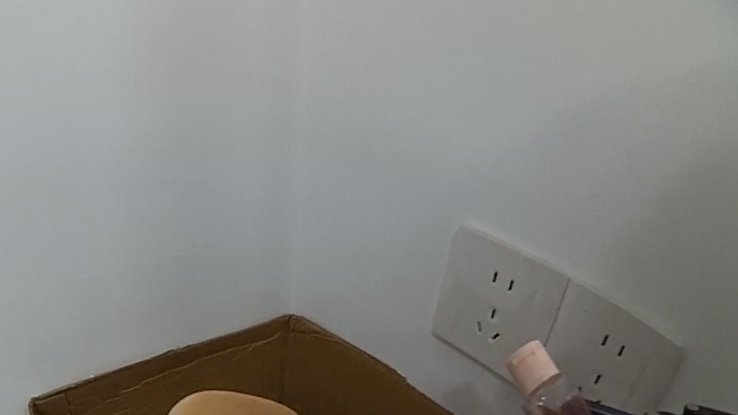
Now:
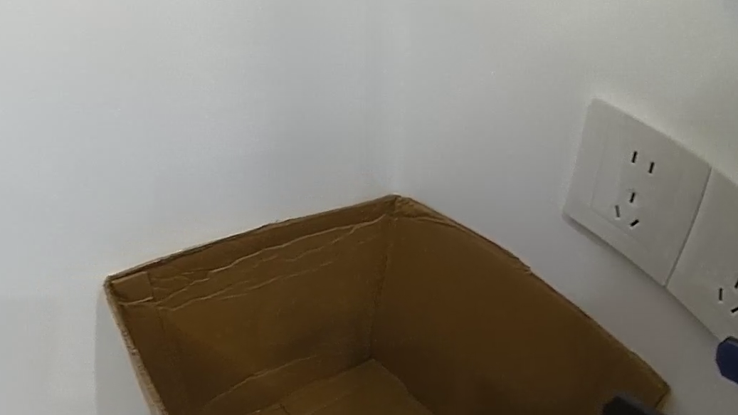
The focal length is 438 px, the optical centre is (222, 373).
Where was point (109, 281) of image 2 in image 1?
[32, 402]
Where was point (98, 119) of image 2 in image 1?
[24, 265]
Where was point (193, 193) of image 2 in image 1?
[105, 327]
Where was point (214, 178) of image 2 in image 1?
[122, 313]
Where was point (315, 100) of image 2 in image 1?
[213, 238]
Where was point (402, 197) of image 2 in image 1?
[296, 316]
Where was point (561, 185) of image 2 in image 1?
[430, 305]
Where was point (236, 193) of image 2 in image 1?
[142, 324]
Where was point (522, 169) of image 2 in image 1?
[397, 291]
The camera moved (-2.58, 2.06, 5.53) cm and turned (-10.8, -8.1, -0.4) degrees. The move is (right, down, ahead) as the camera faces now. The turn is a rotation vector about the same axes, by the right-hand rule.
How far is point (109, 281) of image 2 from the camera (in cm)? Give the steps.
Same point in image 1: (32, 402)
Lens distortion: too large to triangulate
Depth by eye ≈ 28.1 cm
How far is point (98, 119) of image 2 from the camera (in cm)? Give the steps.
Same point in image 1: (24, 265)
Lens distortion: too large to triangulate
Depth by eye ≈ 21.8 cm
